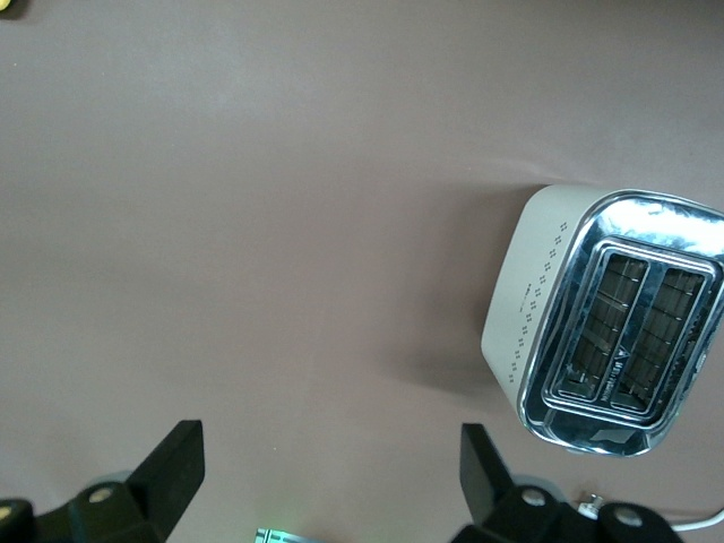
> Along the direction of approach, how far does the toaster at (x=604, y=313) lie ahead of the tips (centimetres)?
It's 25 centimetres.
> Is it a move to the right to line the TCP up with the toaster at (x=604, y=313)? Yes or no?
yes
